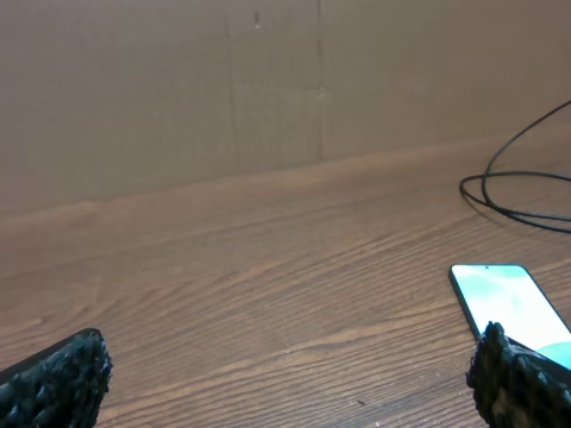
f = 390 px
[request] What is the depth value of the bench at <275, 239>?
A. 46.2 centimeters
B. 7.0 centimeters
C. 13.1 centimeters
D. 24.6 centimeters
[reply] A. 46.2 centimeters
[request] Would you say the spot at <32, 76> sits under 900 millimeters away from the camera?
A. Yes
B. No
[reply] A. Yes
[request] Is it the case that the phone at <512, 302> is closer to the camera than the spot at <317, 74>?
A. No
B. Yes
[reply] B. Yes
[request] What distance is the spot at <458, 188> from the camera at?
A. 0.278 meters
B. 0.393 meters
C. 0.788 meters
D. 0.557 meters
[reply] D. 0.557 meters
